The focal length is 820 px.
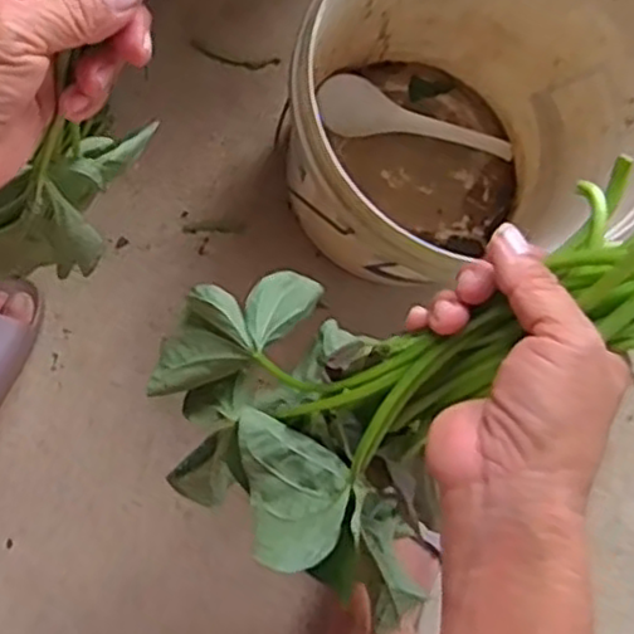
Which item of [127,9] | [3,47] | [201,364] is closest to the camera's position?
[3,47]

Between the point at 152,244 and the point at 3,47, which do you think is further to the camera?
the point at 152,244

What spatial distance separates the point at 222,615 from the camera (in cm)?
74.3

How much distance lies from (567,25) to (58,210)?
1.489ft

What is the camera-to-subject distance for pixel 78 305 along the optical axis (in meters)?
0.743

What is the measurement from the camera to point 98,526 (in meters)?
0.737

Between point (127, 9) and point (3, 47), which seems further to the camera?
point (127, 9)

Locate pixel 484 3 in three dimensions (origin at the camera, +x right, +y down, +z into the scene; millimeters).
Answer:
(139, -263, 677)

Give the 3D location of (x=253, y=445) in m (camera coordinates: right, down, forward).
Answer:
(-0.032, 0.060, 0.399)

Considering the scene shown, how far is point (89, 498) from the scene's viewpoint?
0.737 m

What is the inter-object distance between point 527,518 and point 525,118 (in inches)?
21.02

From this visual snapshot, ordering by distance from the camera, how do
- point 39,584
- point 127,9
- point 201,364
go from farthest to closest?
1. point 39,584
2. point 201,364
3. point 127,9

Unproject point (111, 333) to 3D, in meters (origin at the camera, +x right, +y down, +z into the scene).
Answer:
(-0.192, 0.015, 0.748)

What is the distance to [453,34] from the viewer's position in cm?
73.2

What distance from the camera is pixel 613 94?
63.5cm

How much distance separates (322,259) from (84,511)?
31.4 centimetres

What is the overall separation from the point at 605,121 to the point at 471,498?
435 millimetres

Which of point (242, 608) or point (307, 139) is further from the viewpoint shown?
point (242, 608)

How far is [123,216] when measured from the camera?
2.465ft

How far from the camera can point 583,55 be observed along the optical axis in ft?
2.150

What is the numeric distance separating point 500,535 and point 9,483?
542 millimetres

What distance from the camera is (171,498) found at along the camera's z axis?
2.446ft

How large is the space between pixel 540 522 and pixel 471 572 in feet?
0.102
